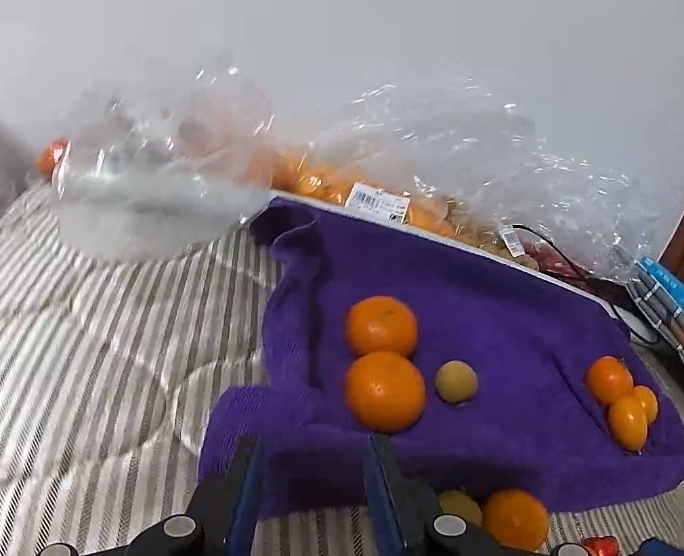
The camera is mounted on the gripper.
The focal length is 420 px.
Query: Of the two, pixel x=111, y=311 and the striped bedding located at x=36, y=387, which one is farther back?
Result: pixel x=111, y=311
Query: Need depth of pixel x=506, y=198 from the camera. Round it. Don't use digits.
Result: eighteen inches
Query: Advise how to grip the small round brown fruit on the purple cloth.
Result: Gently, around its sides
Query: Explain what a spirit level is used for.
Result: A spirit level shows whether a surface is perfectly horizontal or vertical.
Query: Which is at less depth: pixel x=454, y=150 or pixel x=95, y=389?
Result: pixel x=95, y=389
Query: If you measured straight from the striped bedding located at x=36, y=387 to pixel x=111, y=311 with a ruler, what would you get? Round it. Don't use digits.
Result: three inches
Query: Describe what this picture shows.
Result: A gripper reaches toward a purple cloth holding orange fruits and a small brown one, with striped bedding to the left and clear plastic bags of produce behind.
